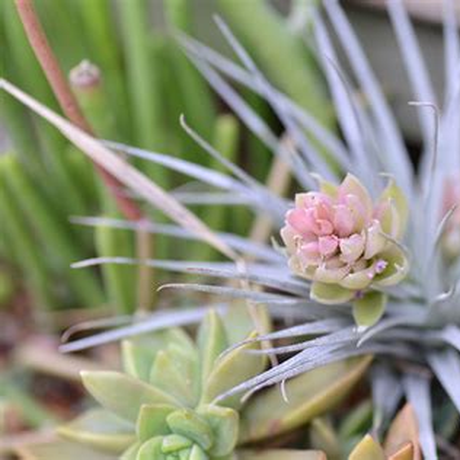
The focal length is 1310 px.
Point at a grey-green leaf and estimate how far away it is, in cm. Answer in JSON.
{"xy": [300, 399], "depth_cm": 37.3}
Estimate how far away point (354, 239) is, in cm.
33.8
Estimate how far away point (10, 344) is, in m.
0.47
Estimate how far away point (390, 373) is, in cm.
39.2
